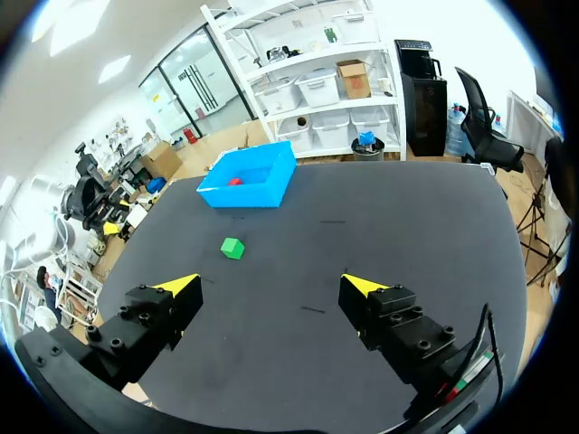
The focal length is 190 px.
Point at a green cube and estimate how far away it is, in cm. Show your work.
Pixel: (232, 248)
Edge pixels: (223, 243), (243, 253)
Size in the image = sqrt((243 - 223)^2 + (253 - 243)^2) = 22 px
Actual size ≈ 4.4 cm
Distance = focal length * actual size / size in the image = 190 * 4.4 / 22 = 38.0 cm
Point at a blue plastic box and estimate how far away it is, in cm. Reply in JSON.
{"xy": [264, 167], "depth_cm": 54.5}
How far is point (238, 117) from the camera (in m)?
3.467
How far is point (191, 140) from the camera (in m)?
3.752
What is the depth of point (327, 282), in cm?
26.6
